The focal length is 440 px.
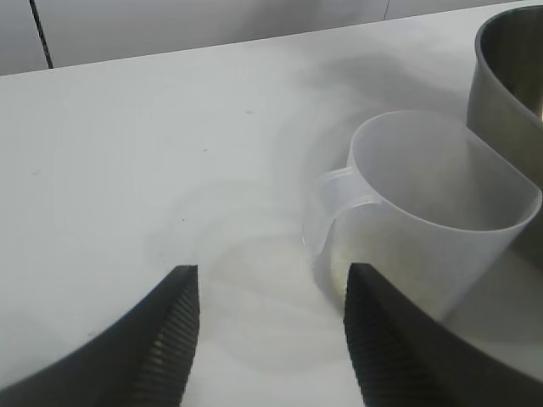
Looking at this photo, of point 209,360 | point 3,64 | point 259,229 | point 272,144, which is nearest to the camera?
point 209,360

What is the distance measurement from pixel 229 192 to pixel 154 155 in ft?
0.19

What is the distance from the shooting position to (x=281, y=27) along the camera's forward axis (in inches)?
18.63

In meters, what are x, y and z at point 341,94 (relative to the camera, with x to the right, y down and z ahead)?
(0.052, -0.078, 0.352)

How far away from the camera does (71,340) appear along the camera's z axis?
18.7 cm

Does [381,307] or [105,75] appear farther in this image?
[105,75]

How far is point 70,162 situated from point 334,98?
0.644 feet

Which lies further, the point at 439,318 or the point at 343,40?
the point at 343,40

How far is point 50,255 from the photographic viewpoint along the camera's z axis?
0.714ft

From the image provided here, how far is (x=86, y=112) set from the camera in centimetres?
30.6

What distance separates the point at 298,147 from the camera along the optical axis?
0.30 m

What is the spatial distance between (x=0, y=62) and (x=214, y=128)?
206 millimetres

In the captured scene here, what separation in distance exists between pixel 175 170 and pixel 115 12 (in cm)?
19.9

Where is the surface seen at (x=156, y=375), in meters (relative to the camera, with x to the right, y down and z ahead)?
(-0.023, 0.035, 0.084)

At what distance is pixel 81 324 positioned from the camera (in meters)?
0.19

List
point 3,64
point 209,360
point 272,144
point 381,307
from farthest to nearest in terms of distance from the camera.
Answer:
1. point 3,64
2. point 272,144
3. point 209,360
4. point 381,307

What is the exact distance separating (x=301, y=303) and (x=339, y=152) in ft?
0.40

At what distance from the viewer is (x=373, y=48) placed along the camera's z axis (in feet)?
1.38

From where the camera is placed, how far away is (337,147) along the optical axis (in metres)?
0.30

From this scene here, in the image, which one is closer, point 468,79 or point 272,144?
point 272,144

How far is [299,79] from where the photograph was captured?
1.198 ft

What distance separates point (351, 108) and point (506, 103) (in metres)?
0.15

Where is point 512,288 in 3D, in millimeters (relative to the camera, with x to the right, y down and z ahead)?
(120, 49, 226)
